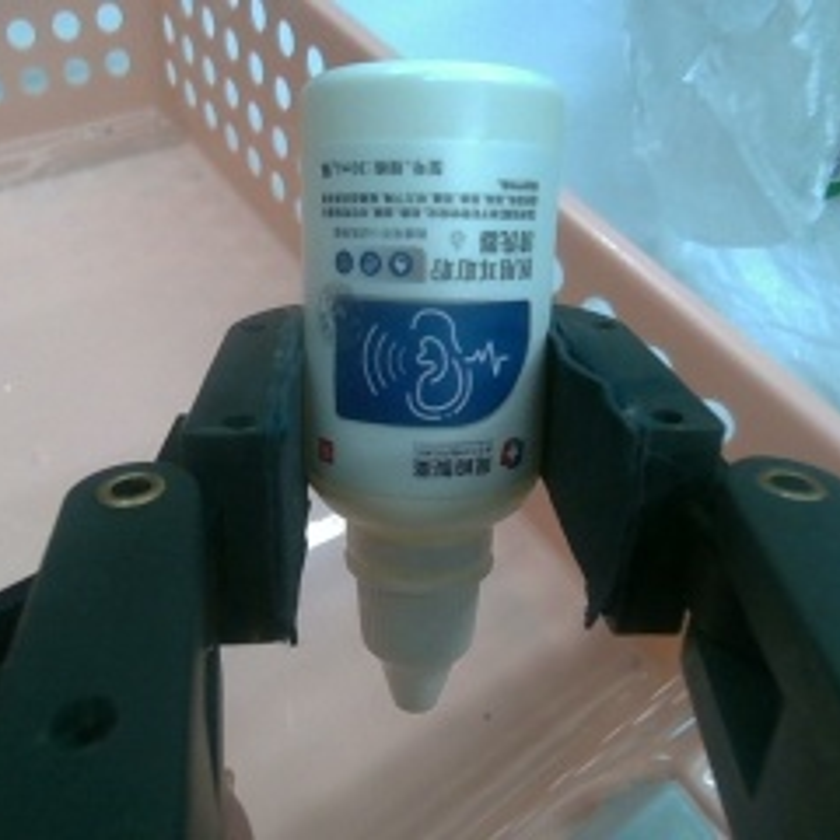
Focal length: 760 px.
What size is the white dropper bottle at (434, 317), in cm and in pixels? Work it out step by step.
Physical span ≈ 9.0 cm
Endpoints: (434, 64), (434, 705)
Apparent span = 705 − 64 = 641 px
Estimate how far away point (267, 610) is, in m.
0.084
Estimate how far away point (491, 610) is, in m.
0.184
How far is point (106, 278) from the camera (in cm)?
23.6
